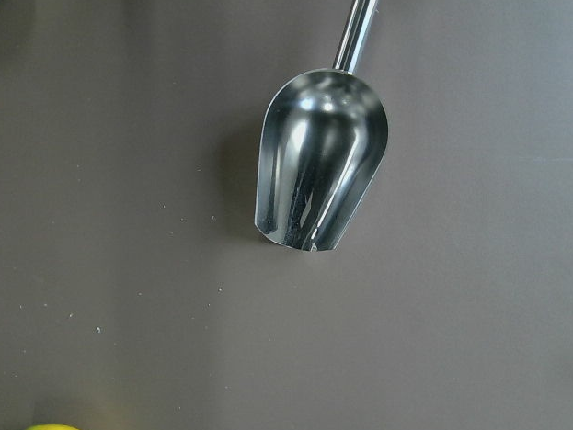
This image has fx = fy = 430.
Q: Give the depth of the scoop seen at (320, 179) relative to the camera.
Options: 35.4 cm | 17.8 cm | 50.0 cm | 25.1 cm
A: 35.4 cm
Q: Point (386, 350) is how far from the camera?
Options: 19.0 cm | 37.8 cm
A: 37.8 cm
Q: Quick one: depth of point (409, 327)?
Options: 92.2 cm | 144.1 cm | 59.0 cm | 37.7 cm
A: 37.7 cm
